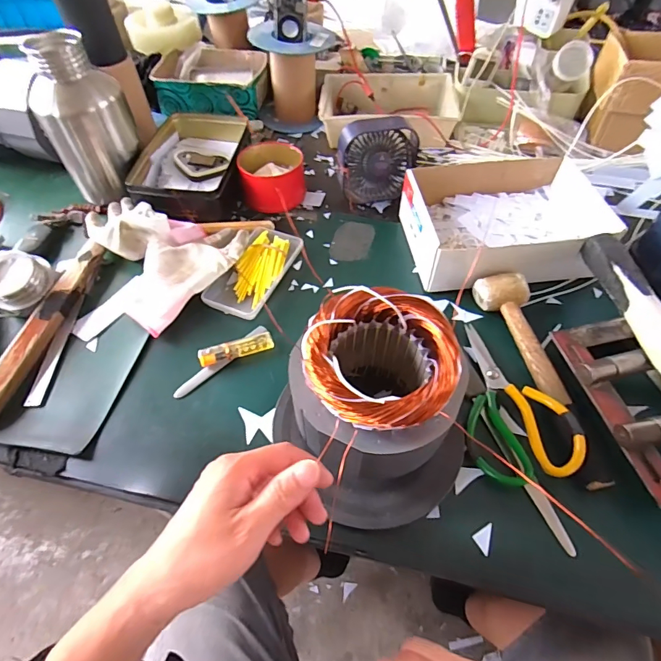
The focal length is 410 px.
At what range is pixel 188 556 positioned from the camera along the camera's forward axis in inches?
9.96

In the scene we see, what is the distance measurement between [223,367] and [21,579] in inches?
39.85

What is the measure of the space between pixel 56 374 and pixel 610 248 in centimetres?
66.7

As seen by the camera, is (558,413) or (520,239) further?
(520,239)

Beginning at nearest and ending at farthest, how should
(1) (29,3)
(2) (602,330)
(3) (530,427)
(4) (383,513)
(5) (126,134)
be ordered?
(4) (383,513)
(3) (530,427)
(2) (602,330)
(5) (126,134)
(1) (29,3)

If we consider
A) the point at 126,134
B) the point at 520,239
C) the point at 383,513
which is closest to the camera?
the point at 383,513

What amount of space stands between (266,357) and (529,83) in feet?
2.261

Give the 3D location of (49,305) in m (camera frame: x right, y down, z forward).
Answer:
(-0.354, -0.032, 0.520)

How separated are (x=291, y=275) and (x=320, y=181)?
0.241m

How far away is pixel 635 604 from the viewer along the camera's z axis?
18.02 inches

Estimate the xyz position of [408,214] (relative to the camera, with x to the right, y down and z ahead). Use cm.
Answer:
(11.3, -16.9, 60.4)

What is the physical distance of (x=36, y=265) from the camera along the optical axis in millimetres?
535

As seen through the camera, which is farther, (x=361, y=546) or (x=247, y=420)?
(x=247, y=420)

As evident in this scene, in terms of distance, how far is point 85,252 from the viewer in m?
0.575

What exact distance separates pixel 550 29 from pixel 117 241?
83.8 centimetres

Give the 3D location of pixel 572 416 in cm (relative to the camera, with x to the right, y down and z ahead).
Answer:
(24.5, 8.7, 41.9)

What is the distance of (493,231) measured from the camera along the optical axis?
580mm

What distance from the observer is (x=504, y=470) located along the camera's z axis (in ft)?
1.359

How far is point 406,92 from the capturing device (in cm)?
82.8

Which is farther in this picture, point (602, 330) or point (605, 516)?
point (602, 330)

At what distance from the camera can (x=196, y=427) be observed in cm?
44.5

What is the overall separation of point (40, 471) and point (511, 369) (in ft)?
1.735

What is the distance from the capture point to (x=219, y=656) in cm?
45.6
